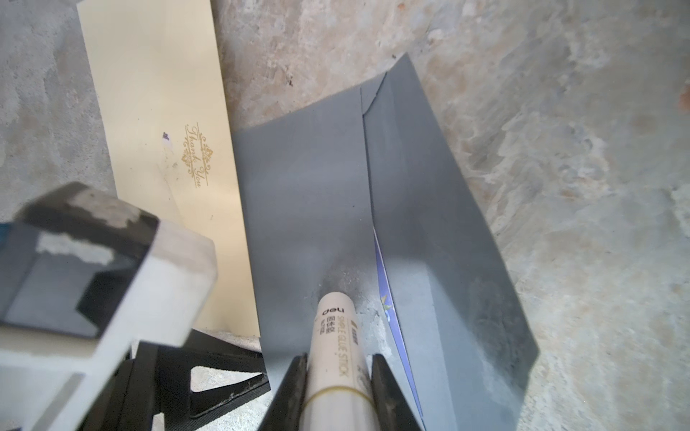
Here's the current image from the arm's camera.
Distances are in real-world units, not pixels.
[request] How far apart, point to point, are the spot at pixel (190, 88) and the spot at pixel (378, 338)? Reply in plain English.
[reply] That's roughly 7.3 inches.
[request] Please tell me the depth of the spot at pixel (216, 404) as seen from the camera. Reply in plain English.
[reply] It's about 5.9 inches away.
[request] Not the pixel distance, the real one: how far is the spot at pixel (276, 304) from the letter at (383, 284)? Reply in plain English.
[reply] It's about 2.8 inches.
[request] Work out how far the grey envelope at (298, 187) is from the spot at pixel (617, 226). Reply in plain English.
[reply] Estimated: 6.1 inches.
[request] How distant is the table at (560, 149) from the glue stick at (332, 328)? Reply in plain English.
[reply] Roughly 5.0 inches in a straight line.
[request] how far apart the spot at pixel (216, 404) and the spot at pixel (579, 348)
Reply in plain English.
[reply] roughly 8.0 inches
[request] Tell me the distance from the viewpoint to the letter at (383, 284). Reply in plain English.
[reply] It's 5.5 inches away.
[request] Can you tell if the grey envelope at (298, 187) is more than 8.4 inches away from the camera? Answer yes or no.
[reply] No.
